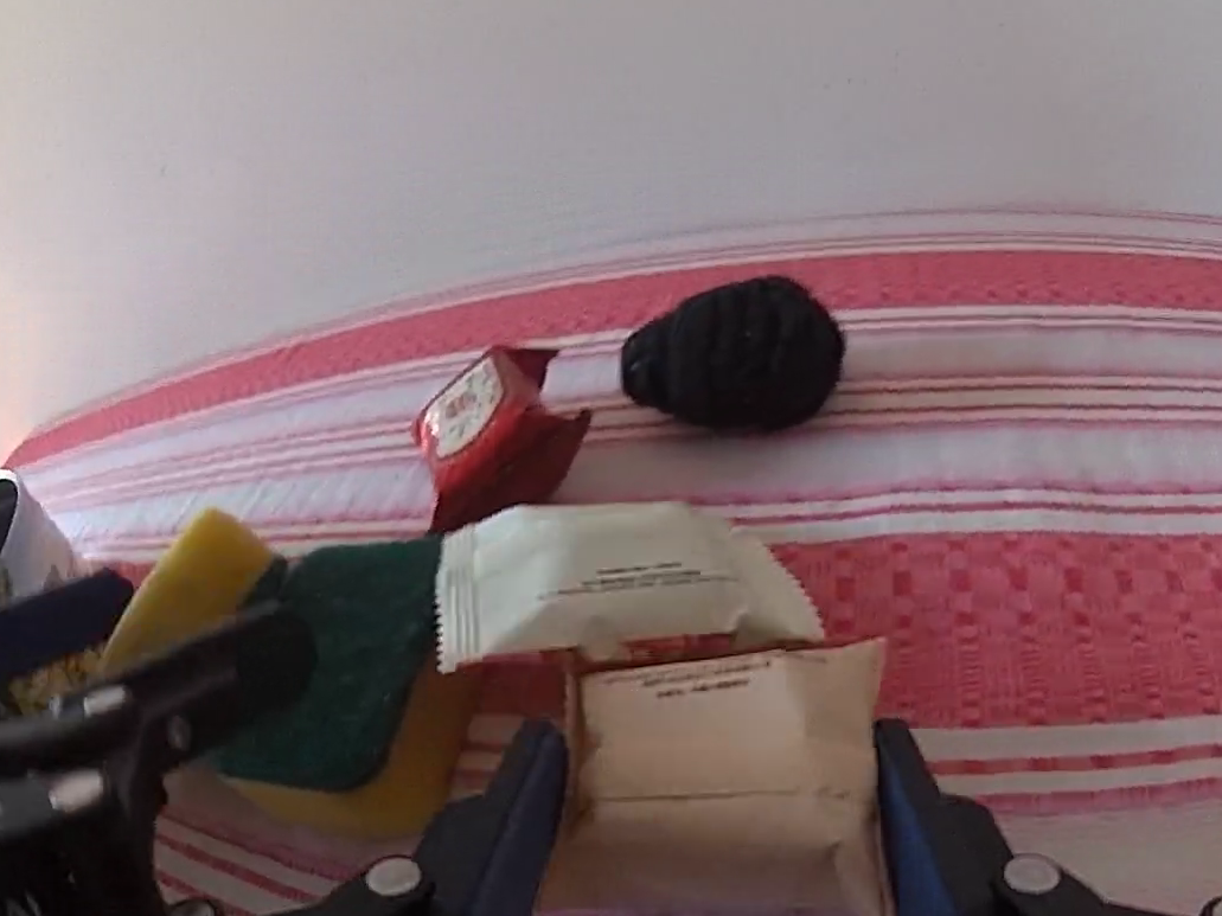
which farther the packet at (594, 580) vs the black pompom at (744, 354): The black pompom.
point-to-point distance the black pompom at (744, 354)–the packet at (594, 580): 9.2 cm.
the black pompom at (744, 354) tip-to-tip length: 6.3 cm.
